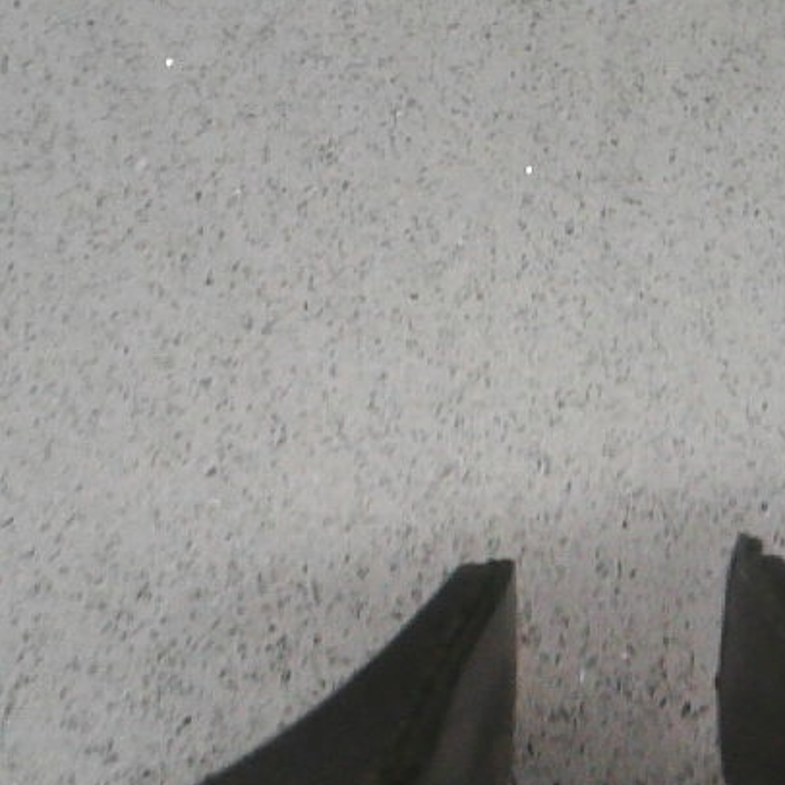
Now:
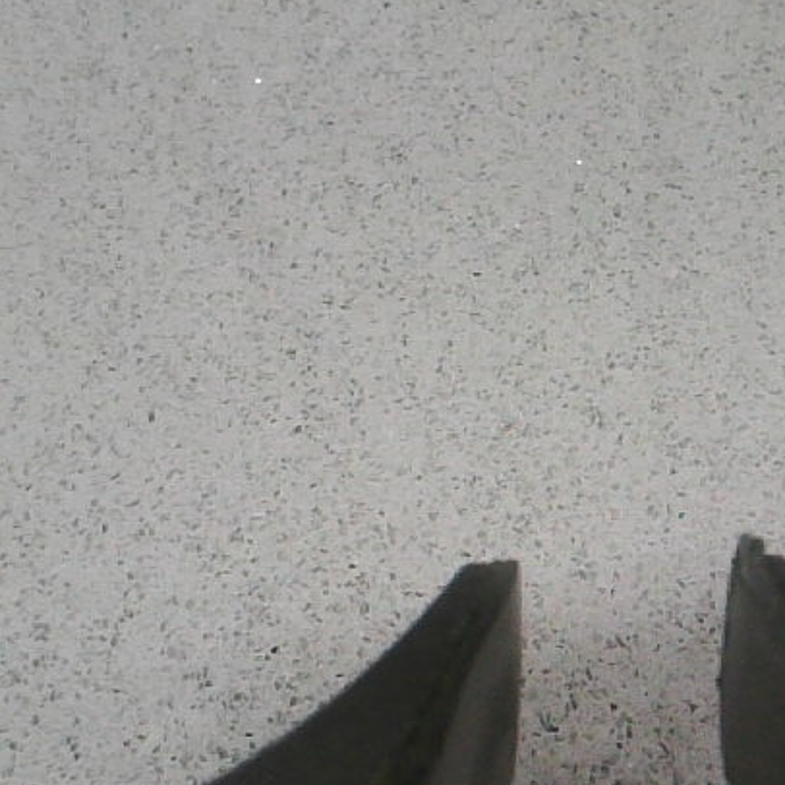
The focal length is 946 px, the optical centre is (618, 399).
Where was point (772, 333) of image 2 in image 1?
[734, 372]
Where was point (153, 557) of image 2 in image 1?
[47, 621]
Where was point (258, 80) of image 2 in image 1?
[169, 61]
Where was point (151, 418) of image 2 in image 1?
[45, 458]
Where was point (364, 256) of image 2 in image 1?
[288, 272]
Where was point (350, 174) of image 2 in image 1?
[273, 177]
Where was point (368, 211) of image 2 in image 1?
[292, 220]
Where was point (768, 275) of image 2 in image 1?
[732, 306]
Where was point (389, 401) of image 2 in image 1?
[314, 442]
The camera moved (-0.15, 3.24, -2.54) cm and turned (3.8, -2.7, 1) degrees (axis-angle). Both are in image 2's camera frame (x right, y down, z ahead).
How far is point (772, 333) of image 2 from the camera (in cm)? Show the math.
Match in image 1: (734, 372)
Lens distortion: small
With the camera's turn undone = (734, 372) rotated by (-3.8, 2.7, -1) degrees = (780, 432)
Parallax in y = 432 − 333 = 99 px
Pixels from centre = 432 − 399 = 33 px
Depth = (focal length × move down − pixels from centre × move ahead) ÷ parallax = (946 × 3.24 − 33 × (-2.54)) ÷ 99 = (3065.04 − (-83.82)) ÷ 99 = 3148.86 ÷ 99 = 31.8 cm
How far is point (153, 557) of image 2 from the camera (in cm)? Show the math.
Match in image 1: (47, 621)
Lens distortion: small
With the camera's turn undone = (47, 621) rotated by (-3.8, 2.7, -1) degrees = (101, 691)
Parallax in y = 691 − 557 = 134 px
Pixels from centre = 691 − 399 = 292 px
Depth = (focal length × move down − pixels from centre × move ahead) ÷ parallax = (946 × 3.24 − 292 × (-2.54)) ÷ 134 = (3065.04 − (-741.68)) ÷ 134 = 3806.72 ÷ 134 = 28.4 cm
